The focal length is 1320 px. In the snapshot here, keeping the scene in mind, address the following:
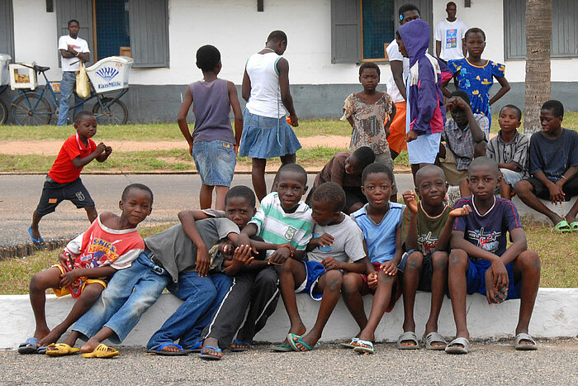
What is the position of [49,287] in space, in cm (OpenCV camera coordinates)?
(-143, 56, 795)

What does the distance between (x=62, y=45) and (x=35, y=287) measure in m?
18.8

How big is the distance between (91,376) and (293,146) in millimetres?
5625

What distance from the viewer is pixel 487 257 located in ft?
25.9

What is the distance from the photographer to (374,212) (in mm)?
8538

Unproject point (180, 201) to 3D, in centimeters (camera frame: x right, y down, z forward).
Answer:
(-132, 10, 1605)

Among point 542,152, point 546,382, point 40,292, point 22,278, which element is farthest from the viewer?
point 542,152

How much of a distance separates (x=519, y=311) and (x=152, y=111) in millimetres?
20413

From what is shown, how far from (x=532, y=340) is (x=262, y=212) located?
190cm

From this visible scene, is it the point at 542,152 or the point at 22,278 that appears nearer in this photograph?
the point at 22,278

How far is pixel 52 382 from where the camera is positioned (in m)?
6.77

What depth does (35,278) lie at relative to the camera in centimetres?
788

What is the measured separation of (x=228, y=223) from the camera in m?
8.35

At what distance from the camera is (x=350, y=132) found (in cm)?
2358

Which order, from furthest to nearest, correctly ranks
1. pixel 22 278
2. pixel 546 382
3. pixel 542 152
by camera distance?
pixel 542 152
pixel 22 278
pixel 546 382

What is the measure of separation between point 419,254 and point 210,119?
161 inches

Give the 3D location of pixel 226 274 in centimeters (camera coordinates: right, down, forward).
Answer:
(-39, 51, 822)

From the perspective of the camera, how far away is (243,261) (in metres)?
7.97

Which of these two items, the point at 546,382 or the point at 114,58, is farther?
the point at 114,58

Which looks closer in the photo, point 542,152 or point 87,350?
point 87,350

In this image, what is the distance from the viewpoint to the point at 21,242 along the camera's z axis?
12.5 metres

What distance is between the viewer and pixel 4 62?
2690 centimetres

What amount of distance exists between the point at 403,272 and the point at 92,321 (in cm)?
190
